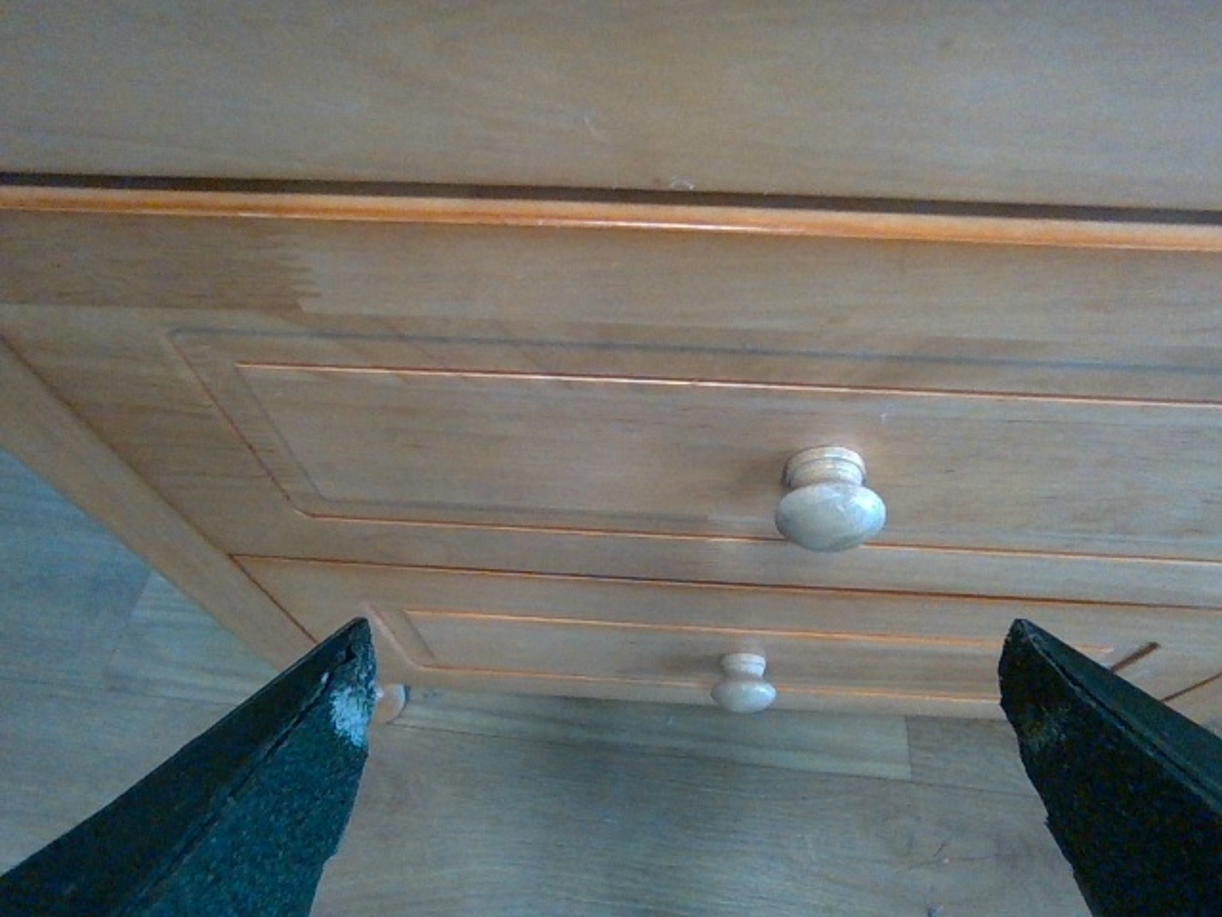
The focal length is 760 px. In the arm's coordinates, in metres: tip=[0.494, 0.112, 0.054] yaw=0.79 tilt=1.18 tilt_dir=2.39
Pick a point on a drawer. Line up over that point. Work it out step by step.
Drawer: pixel (455, 629)
Spot straight below the gripper: below the picture
Offset right in the picture: about -0.080 m
Offset up in the picture: about 0.091 m
Picture right, in the arm's axes = (cos(yaw), sin(yaw)) = (cos(0.79), sin(0.79)) = (0.704, 0.710)
Picture up, in the arm's axes = (-sin(yaw), cos(yaw)) = (-0.710, 0.704)
Move = offset right * picture right + offset up * picture up = -0.080 * (0.704, 0.710) + 0.091 * (-0.710, 0.704) = (-0.121, 0.007) m
New position = tip + move = (0.494, 0.112) + (-0.121, 0.007) = (0.373, 0.119) m
Distance to move = sqrt((-0.121)^2 + 0.007^2) = 0.121 m
Lined up before the move (within 0.02 m)? 0.121 >= 0.02, so no
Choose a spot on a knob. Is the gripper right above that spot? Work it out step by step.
Knob: pixel (825, 514)
Spot straight below the gripper: below the picture
Offset right in the picture: about 0.037 m
Offset up in the picture: about 0.052 m
Picture right, in the arm's axes = (cos(yaw), sin(yaw)) = (cos(0.79), sin(0.79)) = (0.704, 0.710)
Picture up, in the arm's axes = (-sin(yaw), cos(yaw)) = (-0.710, 0.704)
Move = offset right * picture right + offset up * picture up = 0.037 * (0.704, 0.710) + 0.052 * (-0.710, 0.704) = (-0.011, 0.063) m
New position = tip + move = (0.494, 0.112) + (-0.011, 0.063) = (0.483, 0.175) m
Distance to move = sqrt((-0.011)^2 + 0.063^2) = 0.064 m
Lined up (within 0.02 m)? 0.064 >= 0.02, so no
